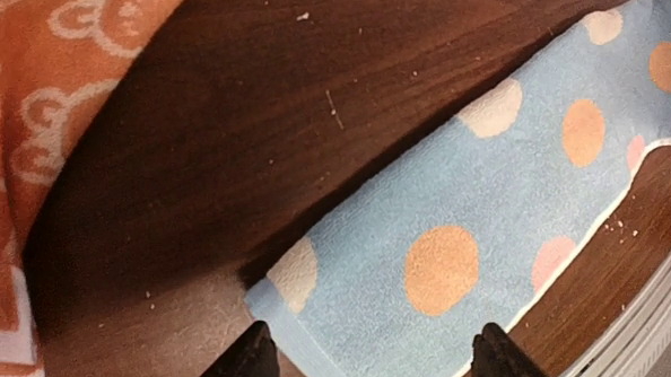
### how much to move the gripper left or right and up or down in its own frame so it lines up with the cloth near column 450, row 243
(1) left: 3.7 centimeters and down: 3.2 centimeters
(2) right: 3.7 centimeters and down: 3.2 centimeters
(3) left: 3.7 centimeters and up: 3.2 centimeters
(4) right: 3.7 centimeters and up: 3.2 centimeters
2

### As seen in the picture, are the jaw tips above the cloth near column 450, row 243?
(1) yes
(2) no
2

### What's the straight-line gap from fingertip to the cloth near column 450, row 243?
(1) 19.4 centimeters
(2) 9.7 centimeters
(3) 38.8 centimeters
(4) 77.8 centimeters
2

